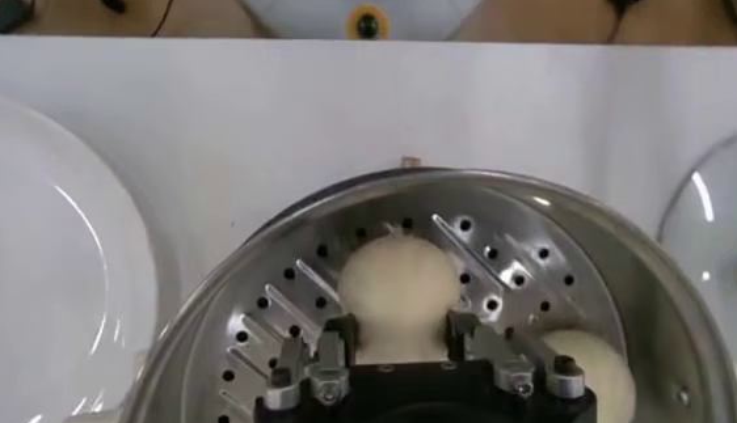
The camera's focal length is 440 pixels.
What is the depth separation between point x=76, y=390 and point x=55, y=12, the farther of the two in centimetres? Roughly is fine. Digits only.
67
How far does the camera sit from point x=230, y=54 in centimetres? Roughly is fine. Digits only.
38
Point x=76, y=390 from point x=234, y=153, distance in centimetres? Roughly is fine. Digits only.
25
Tell me if point x=60, y=189 is nearer to the camera than 15 centimeters.
No.
Say the depth of point x=85, y=330. In centimetres, please. Roughly is fine. Digits only.
38
distance camera point x=234, y=153
In centimetres, please. Roughly is fine. Digits only.
39
please estimate depth for point x=672, y=159
In centimetres, please. Roughly is fine. Digits only.
42
How far would I have to move to get from point x=55, y=12 to point x=85, y=330 in a straight line in centimetres? Roughly is fine. Digits only.
101
